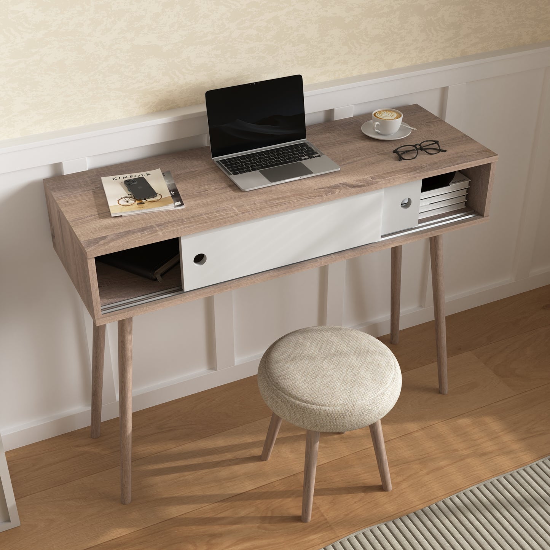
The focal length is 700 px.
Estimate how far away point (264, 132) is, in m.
1.713
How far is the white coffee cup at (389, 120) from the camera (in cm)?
180.5
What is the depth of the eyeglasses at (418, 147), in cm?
174.7
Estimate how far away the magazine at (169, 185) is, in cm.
158.7
